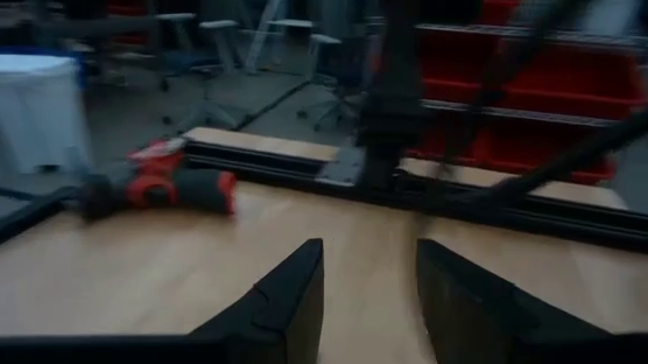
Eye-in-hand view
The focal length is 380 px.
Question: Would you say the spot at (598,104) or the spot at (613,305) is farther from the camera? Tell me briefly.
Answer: the spot at (598,104)

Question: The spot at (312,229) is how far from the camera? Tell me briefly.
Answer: Looks like 0.46 m.

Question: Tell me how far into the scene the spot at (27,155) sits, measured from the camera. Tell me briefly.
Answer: That's 2.24 m.

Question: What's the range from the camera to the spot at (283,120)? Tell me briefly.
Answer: Roughly 3.35 m.

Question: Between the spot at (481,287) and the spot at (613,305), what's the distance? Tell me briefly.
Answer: ~0.40 m

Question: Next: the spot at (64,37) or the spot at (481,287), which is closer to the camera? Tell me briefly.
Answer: The spot at (481,287), it seems.

